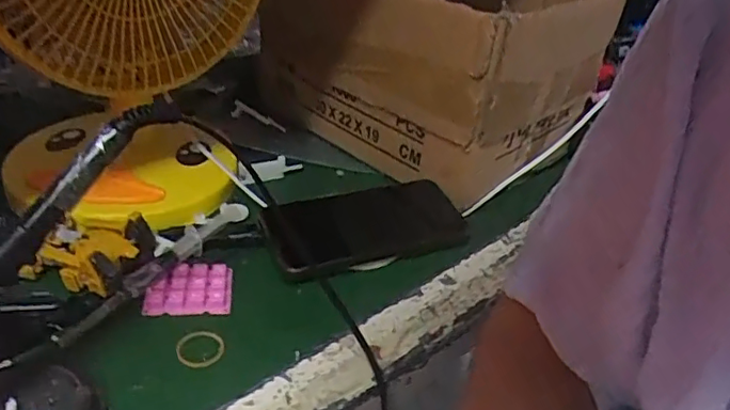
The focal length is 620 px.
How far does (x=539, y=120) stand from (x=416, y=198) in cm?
14.9

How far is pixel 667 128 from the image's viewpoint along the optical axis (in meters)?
0.246

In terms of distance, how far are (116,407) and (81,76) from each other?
22.0cm

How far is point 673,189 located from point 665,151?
16mm

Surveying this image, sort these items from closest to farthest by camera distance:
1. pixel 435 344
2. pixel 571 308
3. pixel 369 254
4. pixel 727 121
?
pixel 727 121, pixel 571 308, pixel 435 344, pixel 369 254

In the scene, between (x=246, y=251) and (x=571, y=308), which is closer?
(x=571, y=308)

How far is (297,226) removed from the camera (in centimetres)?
51.3

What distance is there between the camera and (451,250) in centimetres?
53.0

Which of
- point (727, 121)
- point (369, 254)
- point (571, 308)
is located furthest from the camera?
point (369, 254)

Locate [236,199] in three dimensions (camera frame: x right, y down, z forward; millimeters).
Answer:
(-114, -5, 552)

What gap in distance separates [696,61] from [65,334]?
37.8cm

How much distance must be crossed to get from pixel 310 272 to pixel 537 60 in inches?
10.53

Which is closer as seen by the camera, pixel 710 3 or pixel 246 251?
pixel 710 3

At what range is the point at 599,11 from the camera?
23.88 inches

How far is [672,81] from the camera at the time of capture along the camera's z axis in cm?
23.9

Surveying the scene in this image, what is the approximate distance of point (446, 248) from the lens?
0.528 meters

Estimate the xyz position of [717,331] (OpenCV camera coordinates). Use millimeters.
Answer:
(131, 47, 232)

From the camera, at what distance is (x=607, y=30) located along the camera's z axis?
2.074 feet

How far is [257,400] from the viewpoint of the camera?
36.7 cm

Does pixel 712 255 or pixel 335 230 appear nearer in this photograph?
pixel 712 255

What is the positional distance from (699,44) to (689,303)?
9.9 cm

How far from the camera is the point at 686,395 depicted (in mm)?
243

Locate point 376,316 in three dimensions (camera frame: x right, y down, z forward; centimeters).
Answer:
(0.8, 7.8, 43.4)
